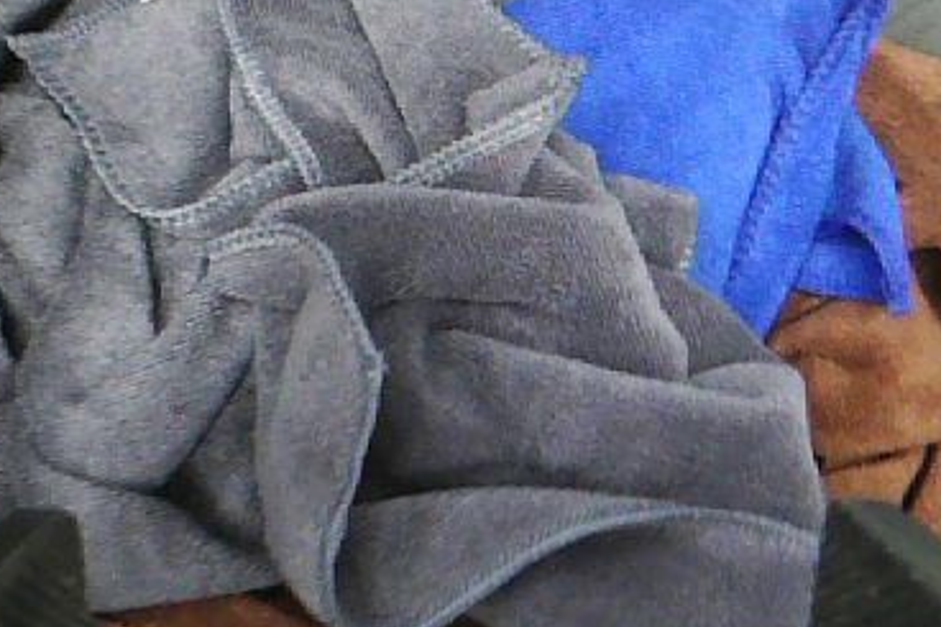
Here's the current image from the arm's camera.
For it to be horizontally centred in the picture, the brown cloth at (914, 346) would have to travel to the left.
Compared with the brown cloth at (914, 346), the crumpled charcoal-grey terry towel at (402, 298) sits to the left in the photo.
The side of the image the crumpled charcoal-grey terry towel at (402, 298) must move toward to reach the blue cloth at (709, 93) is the right.
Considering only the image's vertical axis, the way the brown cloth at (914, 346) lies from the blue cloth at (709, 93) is down.
